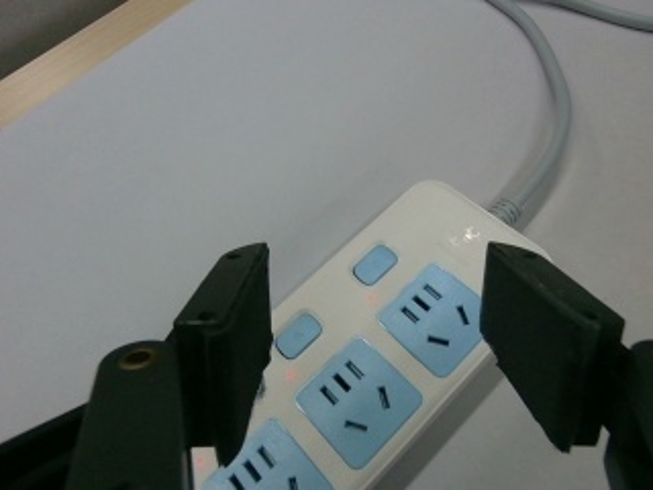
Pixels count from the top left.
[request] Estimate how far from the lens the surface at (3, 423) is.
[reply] About 20.8 cm.
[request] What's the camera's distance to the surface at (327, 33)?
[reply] About 31.5 cm.
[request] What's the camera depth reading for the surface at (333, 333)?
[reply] About 17.1 cm.
